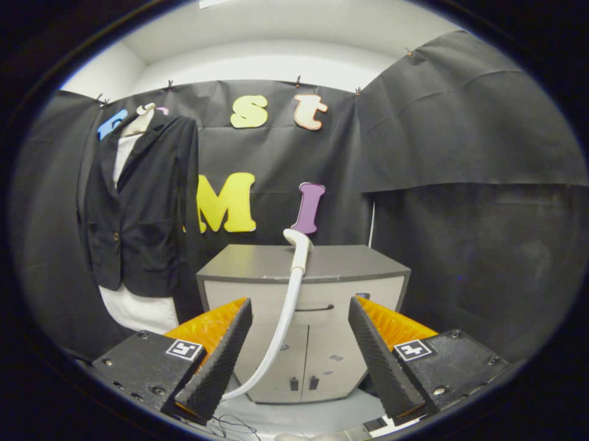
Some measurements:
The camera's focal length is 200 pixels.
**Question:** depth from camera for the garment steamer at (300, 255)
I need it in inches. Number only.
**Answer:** 18.7

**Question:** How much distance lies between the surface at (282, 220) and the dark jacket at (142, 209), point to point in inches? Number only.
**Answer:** 25.4

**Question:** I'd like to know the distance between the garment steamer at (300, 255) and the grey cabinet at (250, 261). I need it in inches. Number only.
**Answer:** 5.8

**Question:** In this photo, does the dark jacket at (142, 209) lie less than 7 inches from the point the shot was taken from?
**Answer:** No.

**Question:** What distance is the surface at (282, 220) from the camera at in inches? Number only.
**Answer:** 37.6

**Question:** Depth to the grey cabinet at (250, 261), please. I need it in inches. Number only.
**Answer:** 20.5

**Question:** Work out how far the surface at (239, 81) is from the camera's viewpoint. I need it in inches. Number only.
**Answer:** 34.1

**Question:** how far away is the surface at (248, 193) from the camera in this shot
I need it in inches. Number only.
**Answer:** 36.1

